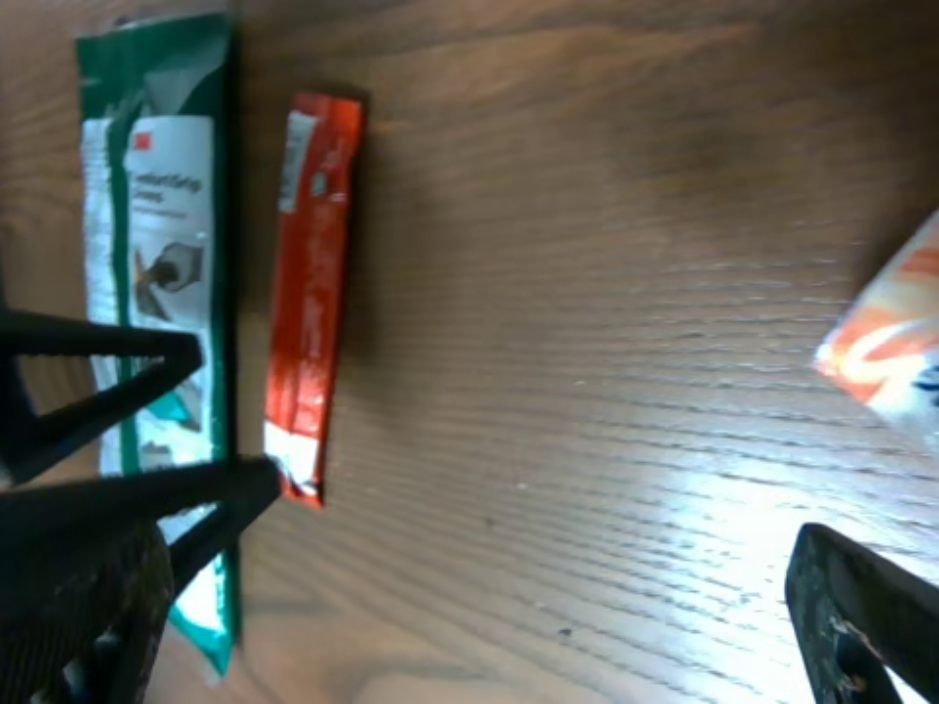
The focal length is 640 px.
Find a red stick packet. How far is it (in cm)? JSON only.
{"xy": [323, 124], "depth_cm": 21.4}
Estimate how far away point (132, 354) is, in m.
0.219
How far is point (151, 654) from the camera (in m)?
0.091
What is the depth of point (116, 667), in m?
0.084
